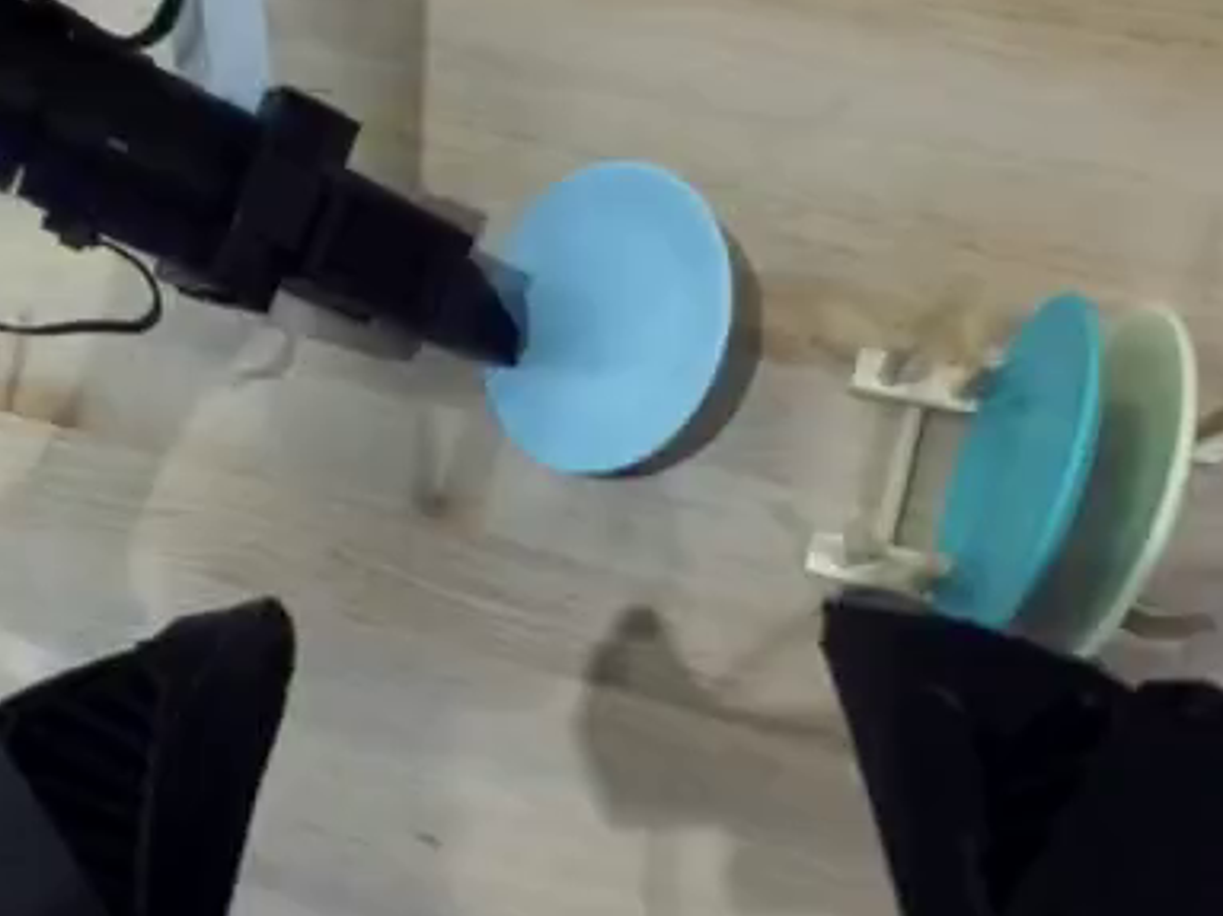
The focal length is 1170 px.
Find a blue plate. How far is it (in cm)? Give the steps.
Location: (617, 250)
Endpoints: (593, 472), (632, 165)
Apparent size = sqrt((632 - 593)**2 + (472 - 165)**2) = 309 px
True size ~ 11.3 cm
Depth = focal length * true size / apparent size = 1170 * 11.3 / 309 = 42.8 cm
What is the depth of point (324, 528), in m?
0.472
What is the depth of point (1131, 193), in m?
0.422
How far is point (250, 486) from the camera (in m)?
0.481
